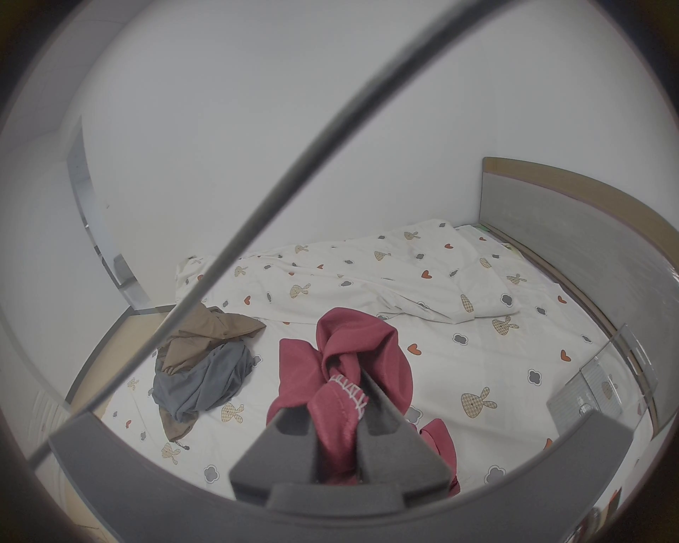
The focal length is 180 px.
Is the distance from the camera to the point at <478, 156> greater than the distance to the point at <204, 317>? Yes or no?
Yes

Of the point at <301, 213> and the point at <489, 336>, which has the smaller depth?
point at <489, 336>

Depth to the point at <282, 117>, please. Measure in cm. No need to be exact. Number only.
71

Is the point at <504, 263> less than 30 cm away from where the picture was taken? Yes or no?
No

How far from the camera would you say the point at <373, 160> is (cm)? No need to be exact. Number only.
84

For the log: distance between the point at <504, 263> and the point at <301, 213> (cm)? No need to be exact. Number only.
104

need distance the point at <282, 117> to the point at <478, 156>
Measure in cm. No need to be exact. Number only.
110

